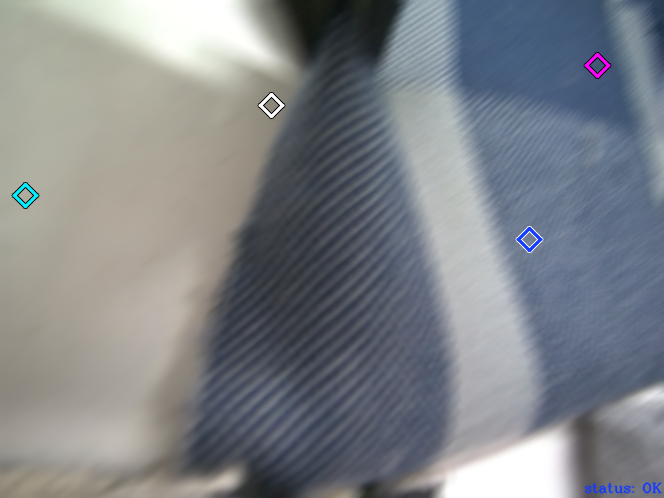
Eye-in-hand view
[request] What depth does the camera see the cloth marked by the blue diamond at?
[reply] 7.9 centimeters
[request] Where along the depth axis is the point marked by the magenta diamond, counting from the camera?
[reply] 11.9 centimeters
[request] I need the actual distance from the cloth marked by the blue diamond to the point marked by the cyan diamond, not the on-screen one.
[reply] 12.6 centimeters
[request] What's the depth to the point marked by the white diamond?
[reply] 9.0 centimeters
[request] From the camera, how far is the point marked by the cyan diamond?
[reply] 6.4 centimeters
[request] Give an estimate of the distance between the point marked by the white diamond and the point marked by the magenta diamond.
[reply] 14.6 centimeters
